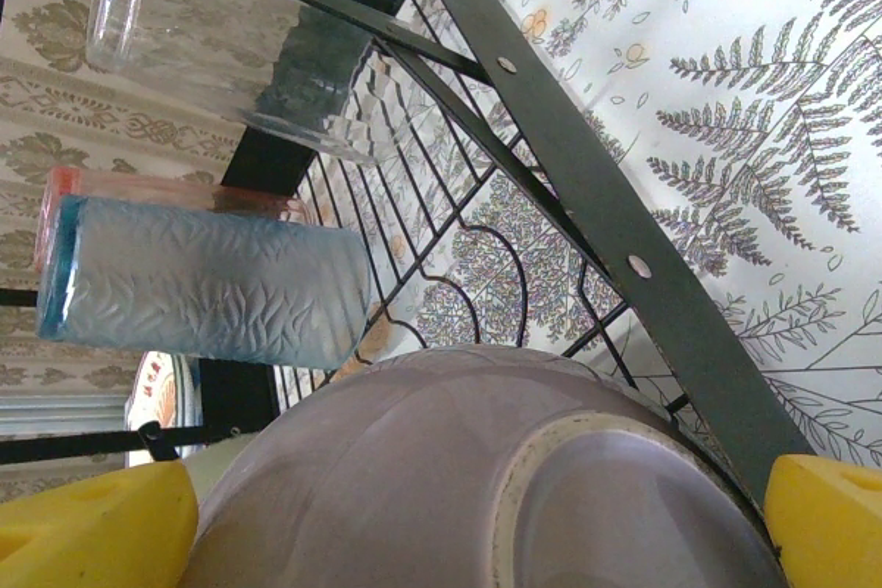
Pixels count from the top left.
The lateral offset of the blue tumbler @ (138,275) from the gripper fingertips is 146 mm to the left.
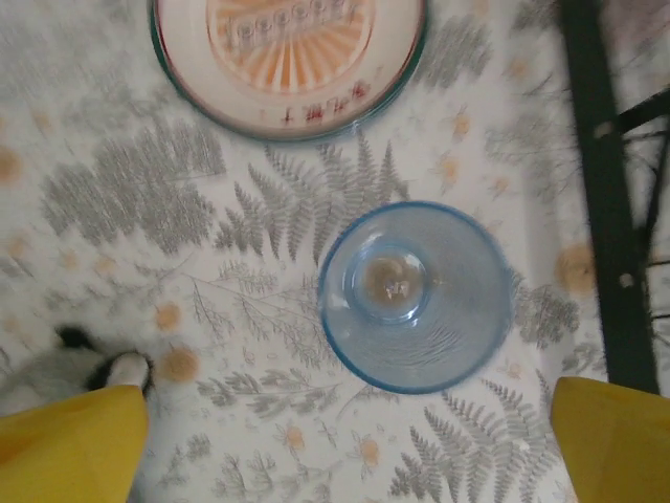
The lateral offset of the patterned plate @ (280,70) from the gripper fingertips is 46 mm to the left.
